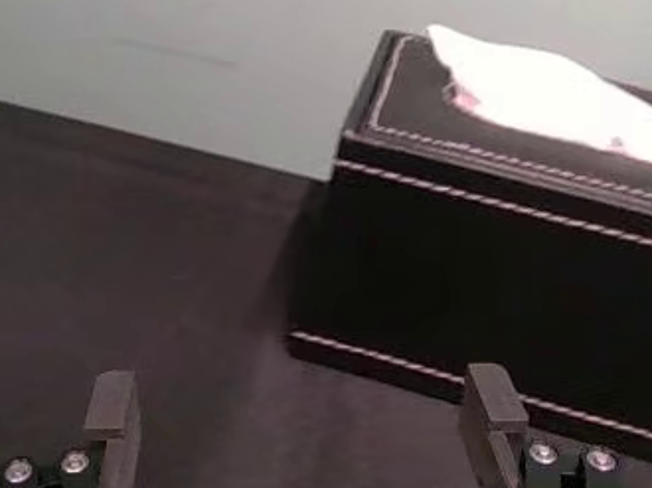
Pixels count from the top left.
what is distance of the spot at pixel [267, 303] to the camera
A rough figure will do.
roughly 13in
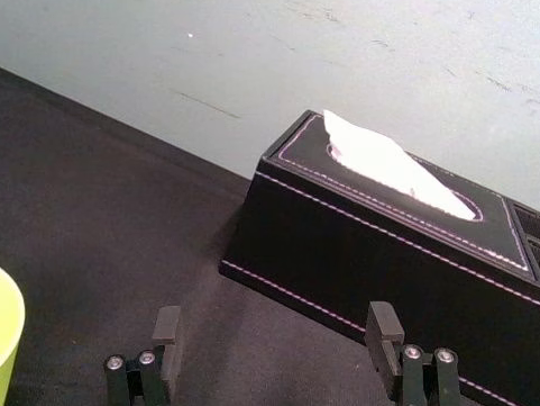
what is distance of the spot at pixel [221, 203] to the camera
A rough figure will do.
roughly 15in
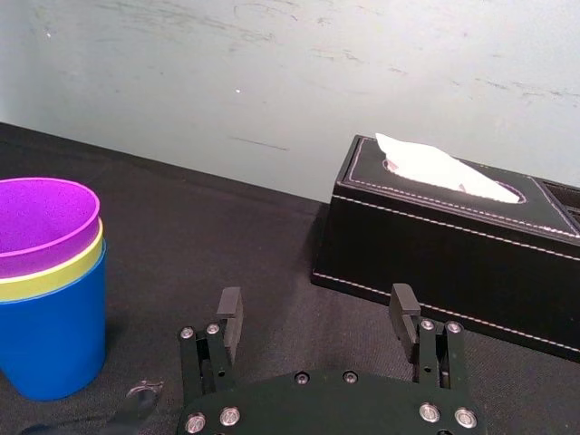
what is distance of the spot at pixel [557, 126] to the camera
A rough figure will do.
roughly 22in
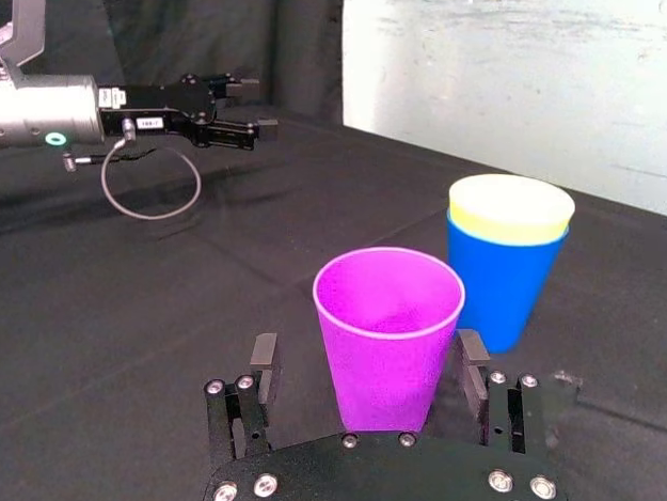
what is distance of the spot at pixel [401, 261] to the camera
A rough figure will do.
roughly 8in
